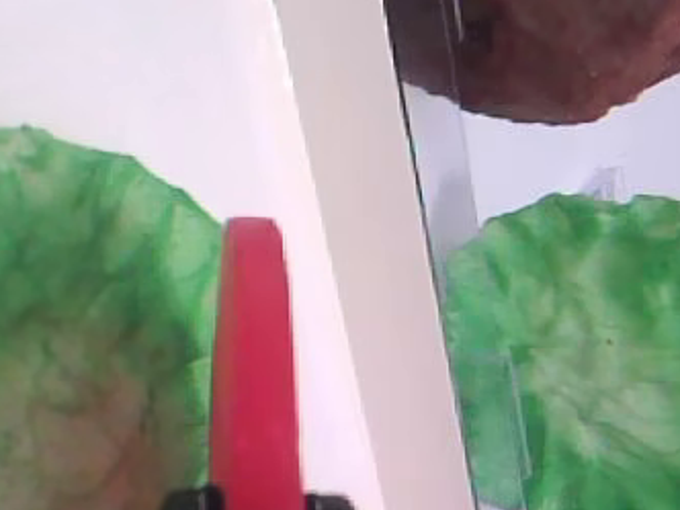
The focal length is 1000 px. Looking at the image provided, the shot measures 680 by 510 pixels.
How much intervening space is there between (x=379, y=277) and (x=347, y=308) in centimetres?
1.3

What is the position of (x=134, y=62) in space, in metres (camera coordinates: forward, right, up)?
(0.200, -0.041, 0.038)

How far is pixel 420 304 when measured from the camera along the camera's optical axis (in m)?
0.258

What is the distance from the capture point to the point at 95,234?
166 mm

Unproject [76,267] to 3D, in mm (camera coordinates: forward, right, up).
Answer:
(163, -43, -2)

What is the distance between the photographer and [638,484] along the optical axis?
31.5 centimetres

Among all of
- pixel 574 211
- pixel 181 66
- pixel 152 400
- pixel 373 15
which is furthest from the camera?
pixel 574 211

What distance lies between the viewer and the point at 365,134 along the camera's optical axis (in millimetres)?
244

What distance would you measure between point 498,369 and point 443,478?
1.62 inches

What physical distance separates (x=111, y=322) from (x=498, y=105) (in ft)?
0.404

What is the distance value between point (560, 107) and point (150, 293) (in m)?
0.113

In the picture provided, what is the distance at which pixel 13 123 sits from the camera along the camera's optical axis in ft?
0.576

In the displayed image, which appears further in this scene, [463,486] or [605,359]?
[605,359]

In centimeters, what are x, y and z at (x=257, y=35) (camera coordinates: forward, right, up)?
(23.2, -1.9, 5.0)

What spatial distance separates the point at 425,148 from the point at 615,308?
0.078 meters

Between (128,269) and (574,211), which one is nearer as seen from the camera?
(128,269)

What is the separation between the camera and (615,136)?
0.432 m

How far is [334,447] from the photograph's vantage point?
0.262 meters

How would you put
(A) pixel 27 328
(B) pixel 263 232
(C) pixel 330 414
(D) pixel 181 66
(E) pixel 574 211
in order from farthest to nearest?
(E) pixel 574 211 > (C) pixel 330 414 > (D) pixel 181 66 > (A) pixel 27 328 > (B) pixel 263 232

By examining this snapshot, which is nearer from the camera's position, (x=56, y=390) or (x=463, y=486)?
(x=56, y=390)

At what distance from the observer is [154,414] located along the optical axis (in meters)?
0.177

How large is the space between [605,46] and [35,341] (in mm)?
139

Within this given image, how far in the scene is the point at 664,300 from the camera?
0.287 metres
